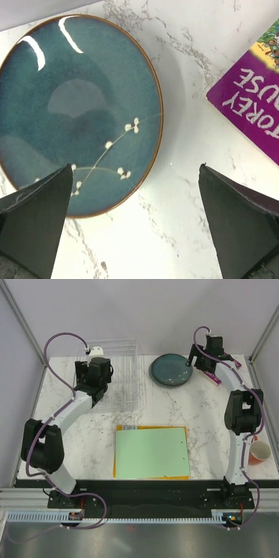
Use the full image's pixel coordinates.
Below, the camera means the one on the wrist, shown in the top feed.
### Does the purple book at (278, 98) lie left or right of the jaws?
Right

### Along the gripper's pointing direction, would the dark teal plate at (75, 115) lie beyond a 6 inches advance?
No

### Looking at the image, how far left or right of the fingertips is the dark teal plate at (75, 115)?
Left: 2.8 inches

### If the hand keeps moving straight where it points, how far until the fingertips are level with the purple book at (278, 98)?
Roughly 2.7 inches

